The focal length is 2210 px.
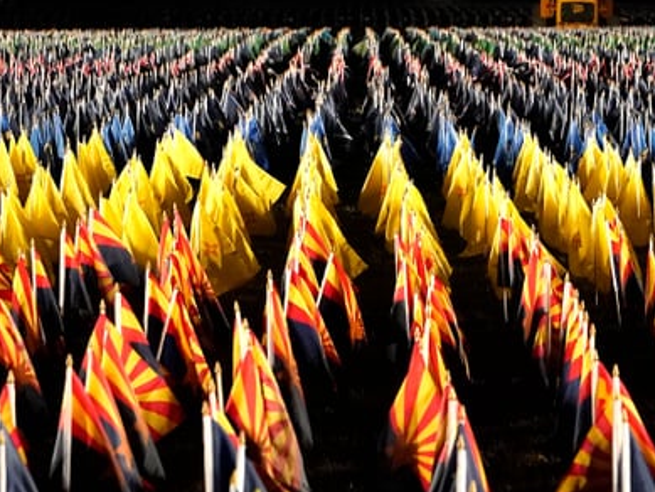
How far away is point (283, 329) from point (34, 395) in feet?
3.78

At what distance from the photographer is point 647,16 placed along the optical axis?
69872 mm

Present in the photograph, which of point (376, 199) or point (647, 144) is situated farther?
point (647, 144)

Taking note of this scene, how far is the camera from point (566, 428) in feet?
31.0

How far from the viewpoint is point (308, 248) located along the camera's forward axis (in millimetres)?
11527

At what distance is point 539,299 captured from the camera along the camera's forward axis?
11.1 meters

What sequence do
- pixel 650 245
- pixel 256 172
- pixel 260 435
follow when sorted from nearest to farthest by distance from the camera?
pixel 260 435
pixel 650 245
pixel 256 172

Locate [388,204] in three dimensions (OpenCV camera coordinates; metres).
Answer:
(0.42, -0.29, 15.50)

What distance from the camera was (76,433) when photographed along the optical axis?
826 centimetres

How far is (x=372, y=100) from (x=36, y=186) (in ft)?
48.2

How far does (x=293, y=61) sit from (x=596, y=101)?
15.6 meters

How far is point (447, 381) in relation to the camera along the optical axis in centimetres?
833

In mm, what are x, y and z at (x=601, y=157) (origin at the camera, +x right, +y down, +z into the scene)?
(2184, -702, 17563)

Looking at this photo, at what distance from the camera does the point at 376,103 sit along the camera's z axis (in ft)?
91.2

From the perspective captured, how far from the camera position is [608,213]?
13.5 meters

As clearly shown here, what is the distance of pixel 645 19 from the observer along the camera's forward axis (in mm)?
65717

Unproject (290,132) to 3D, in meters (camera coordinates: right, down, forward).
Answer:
(-0.42, -1.30, 25.35)

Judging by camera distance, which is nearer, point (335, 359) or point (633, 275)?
point (335, 359)

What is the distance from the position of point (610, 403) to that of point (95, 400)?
6.33ft

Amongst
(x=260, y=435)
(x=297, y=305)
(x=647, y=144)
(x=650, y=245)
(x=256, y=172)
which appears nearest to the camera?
(x=260, y=435)

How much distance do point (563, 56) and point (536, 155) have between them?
1922 cm

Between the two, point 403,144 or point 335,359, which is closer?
point 335,359

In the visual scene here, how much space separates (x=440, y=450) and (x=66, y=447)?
1.37m
